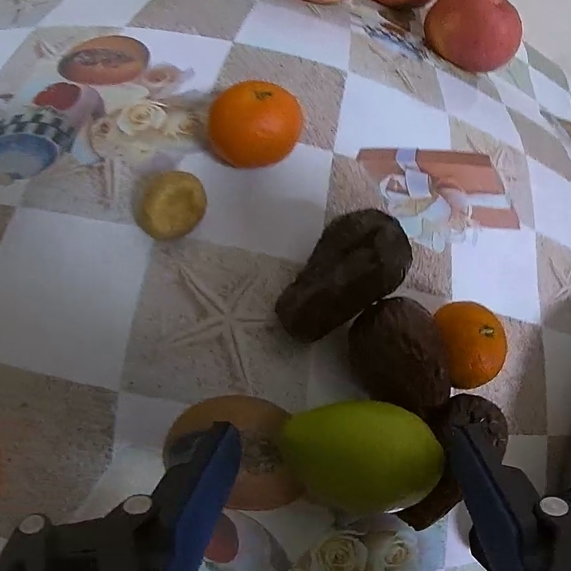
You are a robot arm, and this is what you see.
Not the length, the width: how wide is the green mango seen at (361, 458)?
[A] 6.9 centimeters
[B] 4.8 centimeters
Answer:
[B] 4.8 centimeters
